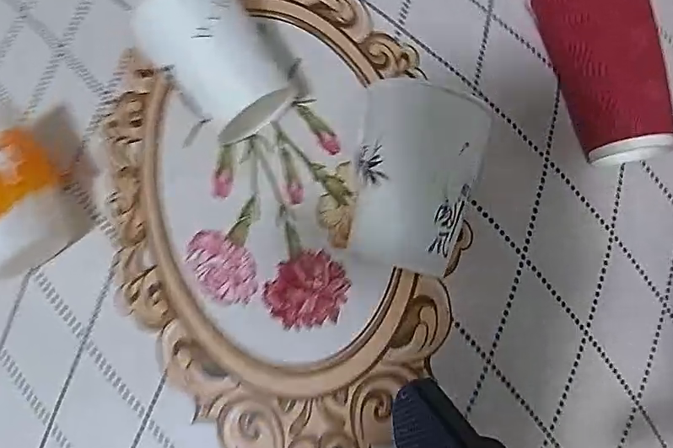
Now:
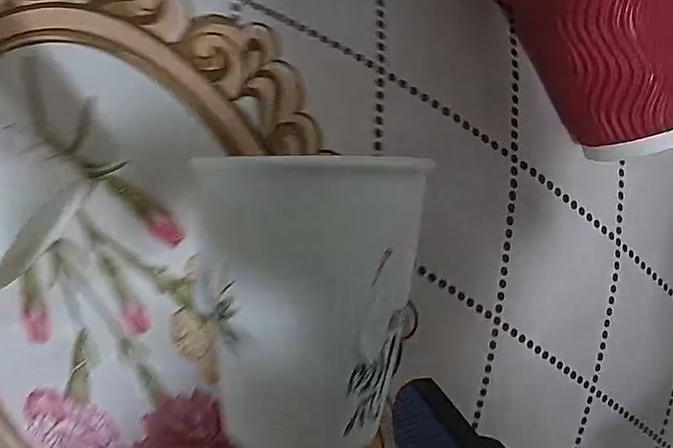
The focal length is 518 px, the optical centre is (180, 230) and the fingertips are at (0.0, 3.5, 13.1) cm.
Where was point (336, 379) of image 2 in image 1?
[430, 207]
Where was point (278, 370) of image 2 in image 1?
[399, 196]
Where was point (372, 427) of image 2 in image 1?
[442, 262]
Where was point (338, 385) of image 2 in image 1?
[430, 213]
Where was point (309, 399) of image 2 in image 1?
[414, 215]
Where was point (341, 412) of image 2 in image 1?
[429, 234]
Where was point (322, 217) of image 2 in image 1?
[438, 112]
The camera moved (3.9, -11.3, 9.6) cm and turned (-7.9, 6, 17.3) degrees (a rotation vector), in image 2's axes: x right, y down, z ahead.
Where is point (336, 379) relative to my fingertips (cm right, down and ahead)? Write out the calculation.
Same point in image 1: (430, 207)
Lens distortion: significant, but it mostly cancels in the depth
Corrected for the turn = (430, 207) rotated by (7.9, -6, -17.3) degrees = (344, 73)
Parallax in y = 73 - 379 = -306 px
Pixels from centre = 73 - 230 = -157 px
Depth = (focal length * move down - pixels from centre * move ahead) / parallax = (518 * (-11.3) - (-157) * 9.6) / (-306) = (-5853.4 - (-1507.2)) / (-306) = -4346.2 / (-306) = 14.2 cm
Right of the camera: about 4.6 cm
Down from the camera: about 4.4 cm
From the fingertips = (right, down, depth) - fingertips = (4.6, 4.4, 14.2) - (0.0, 3.5, 13.1) = (4.6, 0.9, 1.1) cm
Between the fingers? maybe
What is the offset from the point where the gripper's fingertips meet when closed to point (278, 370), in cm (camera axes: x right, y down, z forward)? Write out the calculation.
Same point in image 1: (399, 196)
Lens distortion: significant, but it mostly cancels in the depth
Corrected for the turn = (399, 196) rotated by (7.9, -6, -17.3) degrees = (313, 71)
Parallax in y = 71 - 370 = -299 px
Pixels from centre = 71 - 230 = -159 px
Depth = (focal length * move down - pixels from centre * move ahead) / parallax = (518 * (-11.3) - (-159) * 9.6) / (-299) = (-5853.4 - (-1526.4)) / (-299) = -4327 / (-299) = 14.5 cm
Right of the camera: about 2.8 cm
Down from the camera: about 4.1 cm
From the fingertips = (right, down, depth) - fingertips = (2.8, 4.1, 14.5) - (0.0, 3.5, 13.1) = (2.8, 0.6, 1.4) cm
Between the fingers? maybe
